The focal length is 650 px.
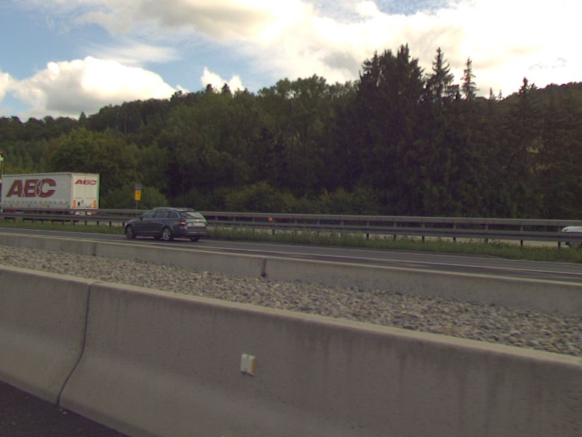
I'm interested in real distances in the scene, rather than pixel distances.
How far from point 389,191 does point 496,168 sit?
11900 millimetres

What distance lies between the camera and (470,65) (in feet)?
229

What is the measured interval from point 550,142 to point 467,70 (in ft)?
39.2

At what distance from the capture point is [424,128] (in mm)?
67409

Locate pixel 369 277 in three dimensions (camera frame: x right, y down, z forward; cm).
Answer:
(172, 122, 1415)

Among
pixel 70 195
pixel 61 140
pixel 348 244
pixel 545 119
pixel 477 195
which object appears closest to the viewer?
pixel 348 244

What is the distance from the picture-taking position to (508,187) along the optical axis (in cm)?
6871

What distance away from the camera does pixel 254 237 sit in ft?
98.5

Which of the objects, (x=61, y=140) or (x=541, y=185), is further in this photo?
(x=61, y=140)

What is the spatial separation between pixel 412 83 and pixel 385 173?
10.0 meters

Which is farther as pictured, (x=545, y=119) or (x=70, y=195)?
(x=545, y=119)

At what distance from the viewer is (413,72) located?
227ft

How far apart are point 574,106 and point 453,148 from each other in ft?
53.9

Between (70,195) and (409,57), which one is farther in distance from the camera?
(409,57)

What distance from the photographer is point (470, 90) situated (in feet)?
228

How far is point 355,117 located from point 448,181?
1517 centimetres

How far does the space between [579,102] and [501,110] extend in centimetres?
1021

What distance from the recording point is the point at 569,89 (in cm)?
7232

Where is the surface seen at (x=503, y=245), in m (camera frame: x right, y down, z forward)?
(7.71, 0.97, 23.36)

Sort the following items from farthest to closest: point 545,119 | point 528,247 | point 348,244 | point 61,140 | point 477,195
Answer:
point 61,140
point 545,119
point 477,195
point 348,244
point 528,247

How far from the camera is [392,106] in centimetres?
6938

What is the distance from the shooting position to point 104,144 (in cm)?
7592

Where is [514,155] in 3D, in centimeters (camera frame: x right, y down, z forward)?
(2492, -676, 7123)
